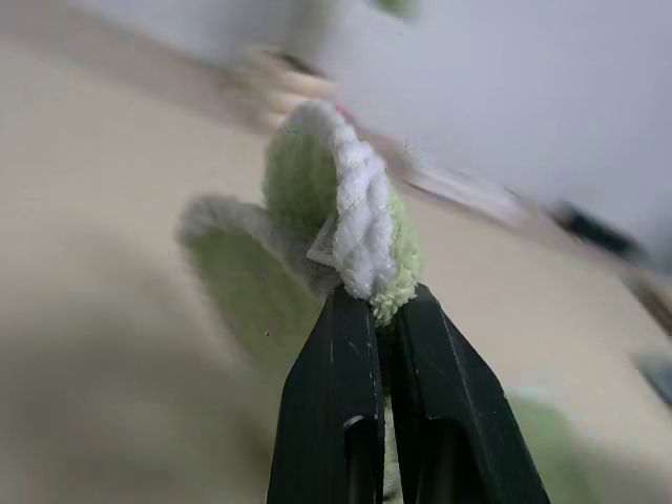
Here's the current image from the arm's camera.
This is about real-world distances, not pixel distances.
1. Let me check the distance from point (337, 138) to point (372, 377).
2 in
2. Range to point (584, 228)?
31 in
3. Are the camera and point (372, 377) more than 4 in apart? Answer yes or no.
no
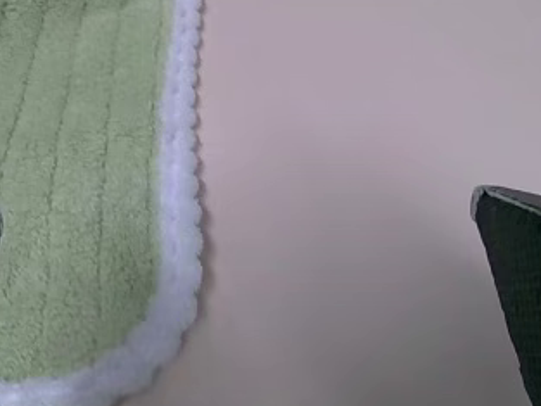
4. Let me check the distance from point (268, 317) to point (130, 327).
1 in
5. Range to point (246, 21)?
8 in
6. Are the camera and point (130, 327) more than 2.2 in apart? Answer yes or no.
yes
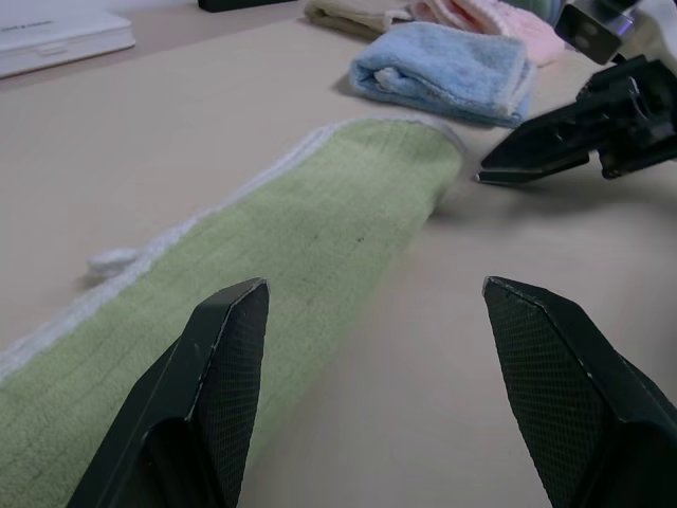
7. Let me check the distance from point (49, 40) to point (502, 70).
17 in
8. Range to point (242, 259)?
7 in
9. Are the camera and point (49, 40) more than 10 in apart? Answer yes or no.
yes
